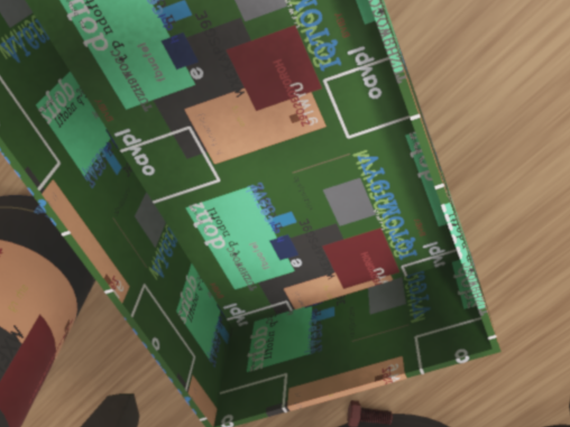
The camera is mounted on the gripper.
What is the up/down distance the TCP must travel in the tool frame to align with the bolt?
=> 20.2cm down relative to the gripper axis.
What is the up/down distance the TCP must travel in the tool frame to align with point (69,3)?
=> 4.3cm up relative to the gripper axis.
find the forward offset of the bolt from the fingertips along the approach axis
=> Estimated 15.7cm.
Is the tool tip left of the can? (Y/N)
=> N
Should the hand be moved left or right to match up with point (69,3)?
=> Hmm, left.
is it lined up with the bin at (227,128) within 3cm or not
(Y/N)
=> N
How far must you still advance to be level with the can?
=> 9.3cm.
Question for the scene: gripper goes 7.1cm ahead in its facing direction — is the bin still beyond it? (Y/N)
=> Y
